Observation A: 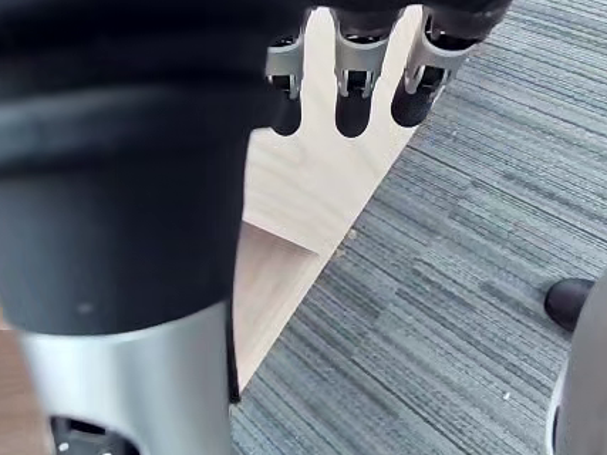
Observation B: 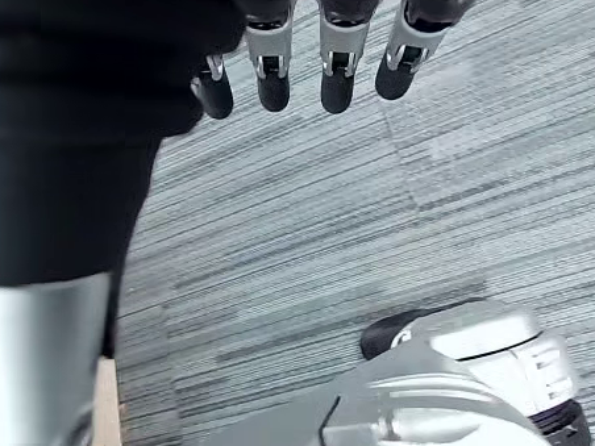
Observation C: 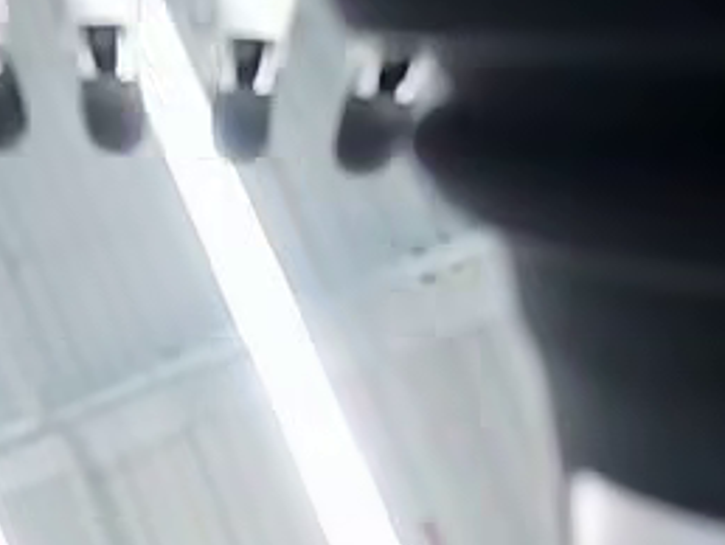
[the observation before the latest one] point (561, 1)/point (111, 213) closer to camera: Point (111, 213)
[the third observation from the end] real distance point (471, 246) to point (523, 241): 6cm
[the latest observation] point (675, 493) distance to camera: 7cm
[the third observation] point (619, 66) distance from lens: 6cm
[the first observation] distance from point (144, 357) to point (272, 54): 11cm
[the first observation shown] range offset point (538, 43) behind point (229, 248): 57cm
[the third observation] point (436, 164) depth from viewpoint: 7cm
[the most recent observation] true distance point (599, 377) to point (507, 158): 2cm
